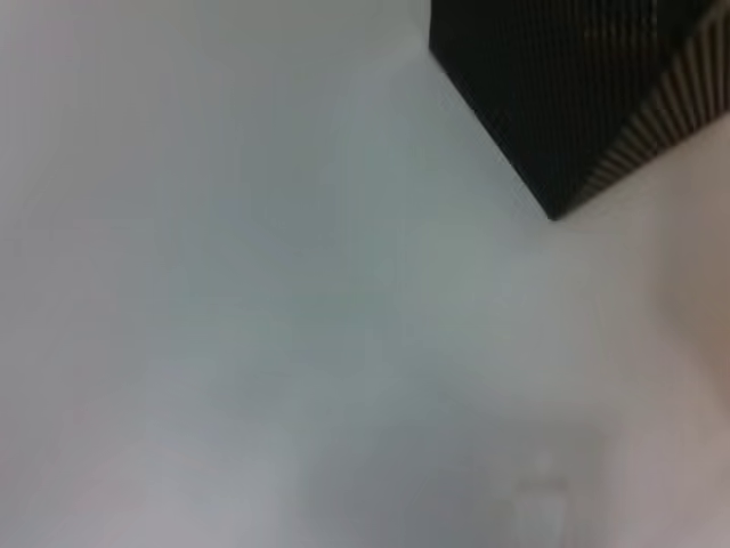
I want to know how far the pen holder at (582, 80) is from the camera. I need it in centimeters. Tell me briefly. Estimated at 15.7 cm.
Looking at this photo, is the spot at pixel (423, 43) farther from the camera than the spot at pixel (501, 70)? Yes or no? yes
Can you tell if the spot at pixel (629, 520) is closer to the camera than the spot at pixel (65, 39)? Yes or no? yes
Can you estimate how far the pen holder at (582, 80) is from the spot at pixel (233, 473)? I need it in centimeters. Tell me briefly. Close to 14.3 cm.
Distance of the spot at pixel (80, 475) from the lens? I need it in centimeters. Answer in a sentence. It's roughly 20.5 cm from the lens.
Camera distance of the spot at pixel (487, 529)? I need it in centimeters. Tell me briefly. About 19.8 cm from the camera.
depth of the spot at pixel (233, 473)
I need it in centimeters. Tell me briefly. Looks like 20.4 cm.
